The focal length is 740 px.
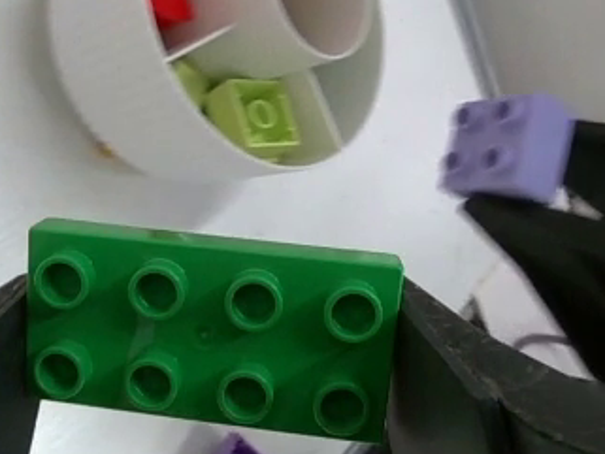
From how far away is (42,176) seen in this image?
0.329 metres

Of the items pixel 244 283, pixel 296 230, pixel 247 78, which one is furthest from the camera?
pixel 296 230

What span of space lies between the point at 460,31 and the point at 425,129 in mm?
136

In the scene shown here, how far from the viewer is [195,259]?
123mm

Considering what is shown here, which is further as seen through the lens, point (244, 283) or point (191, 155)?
point (191, 155)

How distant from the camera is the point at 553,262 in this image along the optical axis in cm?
24.3

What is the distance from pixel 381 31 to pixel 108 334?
0.919 ft

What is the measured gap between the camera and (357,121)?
1.168 feet

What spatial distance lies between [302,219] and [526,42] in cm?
32.9

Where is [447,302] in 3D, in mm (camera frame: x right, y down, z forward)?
(109, 57, 572)

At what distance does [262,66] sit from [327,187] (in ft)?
0.569

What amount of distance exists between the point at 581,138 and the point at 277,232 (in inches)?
8.69

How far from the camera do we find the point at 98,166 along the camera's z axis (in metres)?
0.352

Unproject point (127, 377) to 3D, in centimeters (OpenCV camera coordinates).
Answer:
(-3.0, 2.5, 12.3)

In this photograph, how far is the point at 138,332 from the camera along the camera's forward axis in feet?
0.408

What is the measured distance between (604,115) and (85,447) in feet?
1.733

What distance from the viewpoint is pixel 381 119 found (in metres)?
0.523

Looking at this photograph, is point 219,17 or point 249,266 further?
point 219,17

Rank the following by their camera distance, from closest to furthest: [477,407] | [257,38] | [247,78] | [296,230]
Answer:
1. [477,407]
2. [257,38]
3. [247,78]
4. [296,230]

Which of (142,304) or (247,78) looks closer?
(142,304)

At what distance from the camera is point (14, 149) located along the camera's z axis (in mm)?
320

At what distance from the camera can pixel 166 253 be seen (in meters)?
0.123

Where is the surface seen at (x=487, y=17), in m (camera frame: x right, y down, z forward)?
(0.164, -0.188, 0.671)
